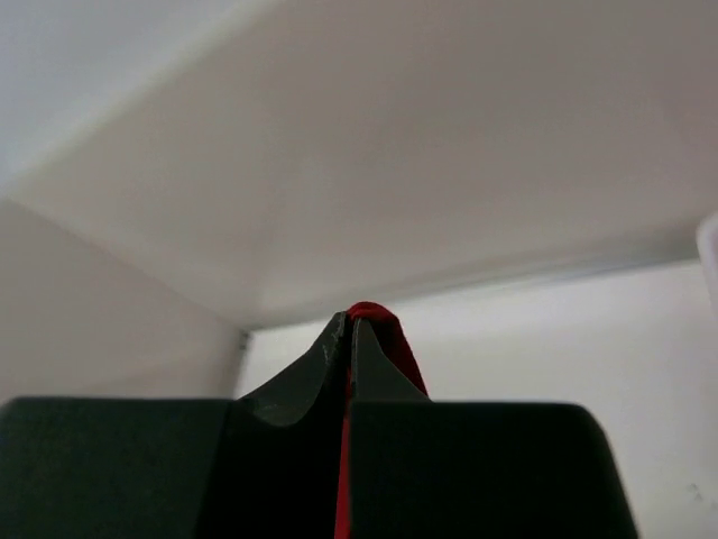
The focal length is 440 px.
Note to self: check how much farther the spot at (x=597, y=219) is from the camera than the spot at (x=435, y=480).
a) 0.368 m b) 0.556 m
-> b)
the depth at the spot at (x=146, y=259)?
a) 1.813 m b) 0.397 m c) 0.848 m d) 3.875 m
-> c)
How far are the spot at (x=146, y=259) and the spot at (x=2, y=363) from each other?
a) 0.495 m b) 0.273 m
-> b)
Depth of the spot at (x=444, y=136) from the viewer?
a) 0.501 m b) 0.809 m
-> a)
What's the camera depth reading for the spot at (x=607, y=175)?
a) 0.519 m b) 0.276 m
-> a)
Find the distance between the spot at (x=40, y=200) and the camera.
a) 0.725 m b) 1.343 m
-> a)
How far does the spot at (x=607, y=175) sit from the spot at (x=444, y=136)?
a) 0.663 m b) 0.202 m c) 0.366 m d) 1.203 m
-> b)
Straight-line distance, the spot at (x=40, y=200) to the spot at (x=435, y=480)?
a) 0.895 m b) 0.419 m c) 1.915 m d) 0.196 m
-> a)
